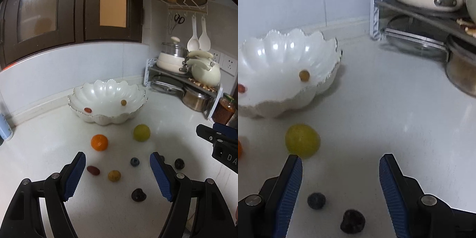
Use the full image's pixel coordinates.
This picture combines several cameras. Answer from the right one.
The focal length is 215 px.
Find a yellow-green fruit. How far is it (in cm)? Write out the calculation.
Location: (302, 140)
Opposite edges: (285, 134), (319, 147)
Apparent size = √((319 − 285)² + (147 − 134)²) = 36 px
Actual size ≈ 5.1 cm
Depth = focal length × actual size / apparent size = 215 × 5.1 / 36 = 30.5 cm
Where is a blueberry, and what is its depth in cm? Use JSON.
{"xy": [316, 200], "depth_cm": 23.7}
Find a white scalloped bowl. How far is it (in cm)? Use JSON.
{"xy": [271, 51], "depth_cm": 49.8}
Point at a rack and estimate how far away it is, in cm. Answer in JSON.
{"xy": [452, 20], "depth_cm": 37.9}
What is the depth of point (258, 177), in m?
0.277
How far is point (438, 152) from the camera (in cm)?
29.6
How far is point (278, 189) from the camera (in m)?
0.087
